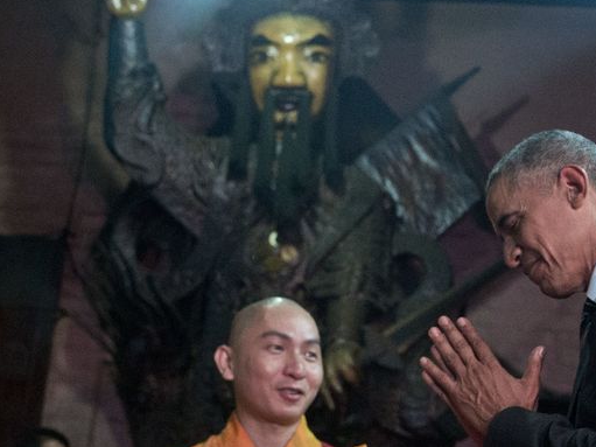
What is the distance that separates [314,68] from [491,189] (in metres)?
3.41

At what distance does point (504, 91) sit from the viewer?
5870 mm

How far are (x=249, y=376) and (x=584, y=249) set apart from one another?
87cm

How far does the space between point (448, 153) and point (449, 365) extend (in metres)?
3.66

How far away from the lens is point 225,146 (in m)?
5.09

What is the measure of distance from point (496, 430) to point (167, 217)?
3792 mm

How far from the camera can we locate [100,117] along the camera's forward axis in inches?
225

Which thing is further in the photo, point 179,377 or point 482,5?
point 482,5

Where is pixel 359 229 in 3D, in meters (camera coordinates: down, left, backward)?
(0.03, -0.28, -4.86)

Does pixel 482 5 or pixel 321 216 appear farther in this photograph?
pixel 482 5

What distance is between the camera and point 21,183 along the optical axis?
554 cm

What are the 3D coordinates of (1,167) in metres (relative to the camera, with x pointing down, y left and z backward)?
(-0.32, 1.67, -5.59)

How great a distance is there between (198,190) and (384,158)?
96 centimetres

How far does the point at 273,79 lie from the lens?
5060 mm

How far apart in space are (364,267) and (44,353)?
5.59 feet

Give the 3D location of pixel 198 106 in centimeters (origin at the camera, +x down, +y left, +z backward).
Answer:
(-65, 56, -573)

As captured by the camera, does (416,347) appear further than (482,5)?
No

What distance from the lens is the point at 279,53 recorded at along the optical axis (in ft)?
16.6

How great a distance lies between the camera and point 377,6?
613 cm

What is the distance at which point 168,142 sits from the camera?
496cm

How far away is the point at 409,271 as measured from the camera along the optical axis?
5.11 meters
